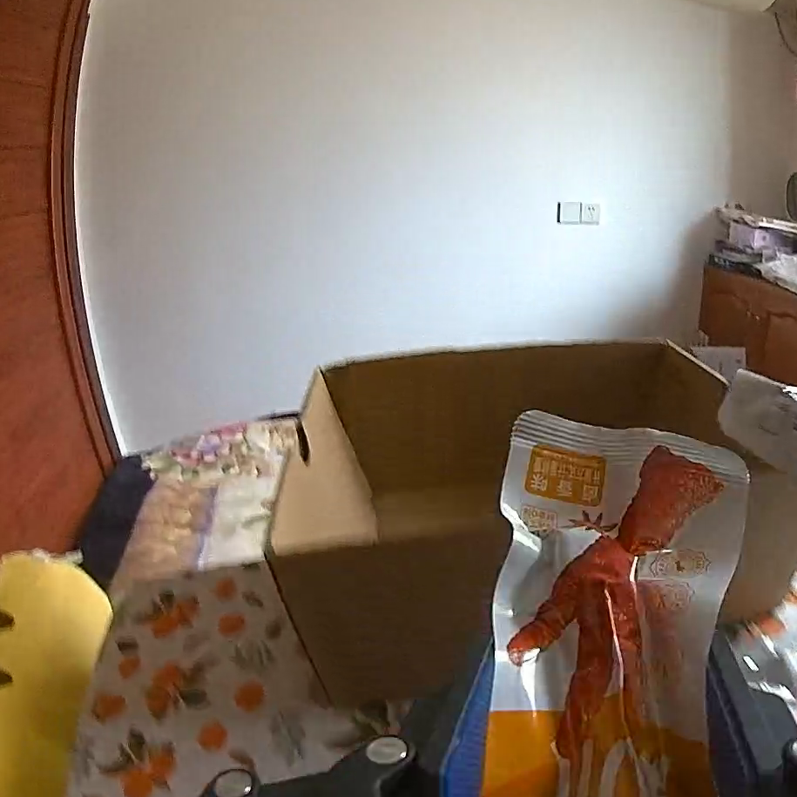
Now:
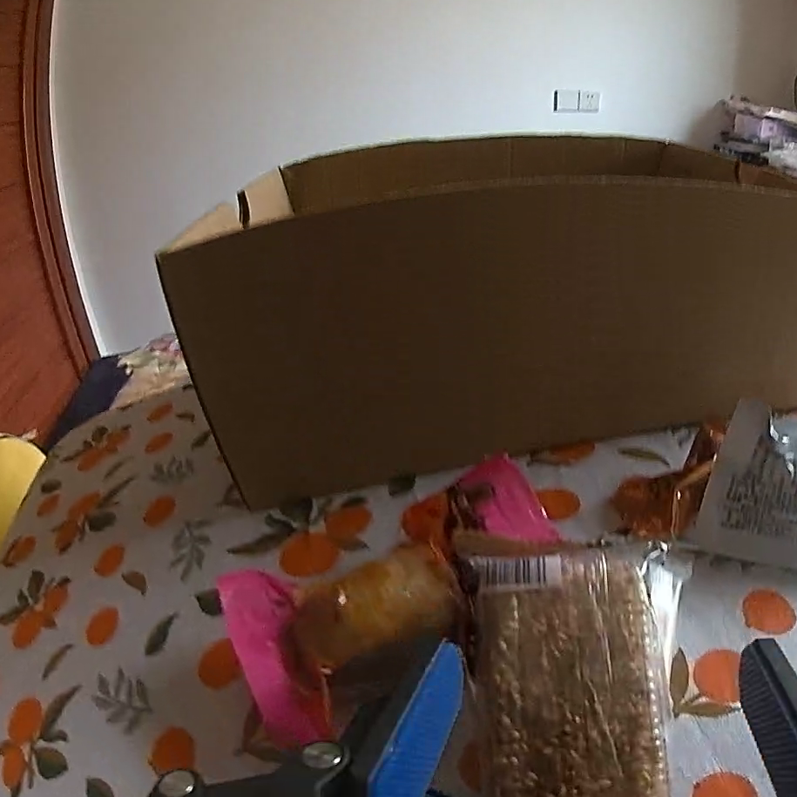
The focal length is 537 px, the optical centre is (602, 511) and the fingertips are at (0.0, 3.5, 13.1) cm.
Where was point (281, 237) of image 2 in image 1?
[367, 553]
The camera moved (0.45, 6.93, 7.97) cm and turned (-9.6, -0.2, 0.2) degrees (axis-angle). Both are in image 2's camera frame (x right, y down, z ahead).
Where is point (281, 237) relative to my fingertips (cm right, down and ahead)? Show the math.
In image 1: (367, 553)
Lens distortion: too large to triangulate
Depth by eye ≈ 13.1 cm
Right of the camera ≈ -10.2 cm
Down from the camera ≈ -8.7 cm
Offset = (right, down, depth) − fingertips = (-10.2, -8.7, 13.1) − (0.0, 3.5, 13.1) = (-10.2, -12.2, 0.0) cm
If I closed now, would that point be between the fingertips? no
